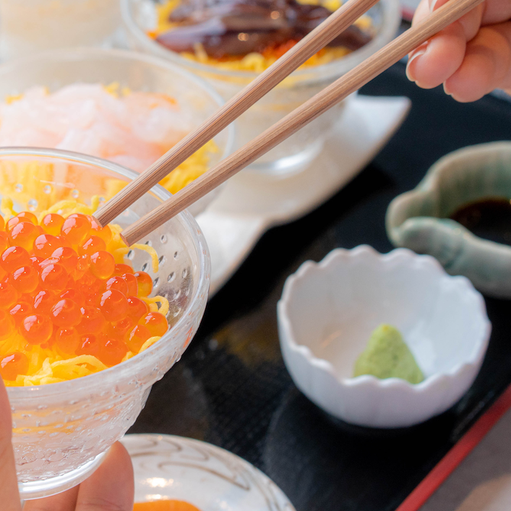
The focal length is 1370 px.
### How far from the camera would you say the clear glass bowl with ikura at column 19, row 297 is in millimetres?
Relative to the camera, the clear glass bowl with ikura at column 19, row 297 sits at a depth of 300 millimeters.

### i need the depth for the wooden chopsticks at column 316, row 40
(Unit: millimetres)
The scene depth at the wooden chopsticks at column 316, row 40 is 327 millimeters.

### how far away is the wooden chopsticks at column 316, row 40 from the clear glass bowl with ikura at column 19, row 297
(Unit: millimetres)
The 3D distance between the clear glass bowl with ikura at column 19, row 297 and the wooden chopsticks at column 316, row 40 comes to 96 millimeters.

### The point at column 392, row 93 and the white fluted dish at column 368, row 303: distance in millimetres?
The distance of the point at column 392, row 93 from the white fluted dish at column 368, row 303 is about 126 millimeters.

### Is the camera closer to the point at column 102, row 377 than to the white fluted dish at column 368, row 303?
Yep.

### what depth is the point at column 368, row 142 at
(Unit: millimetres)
The picture puts the point at column 368, row 142 at a depth of 488 millimeters.

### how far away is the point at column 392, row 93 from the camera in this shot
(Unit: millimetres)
Seen from the camera, the point at column 392, row 93 lies at a depth of 518 millimeters.

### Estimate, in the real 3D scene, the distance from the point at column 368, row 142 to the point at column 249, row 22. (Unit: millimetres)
The point at column 249, row 22 lies at a distance from the point at column 368, row 142 of about 65 millimeters.

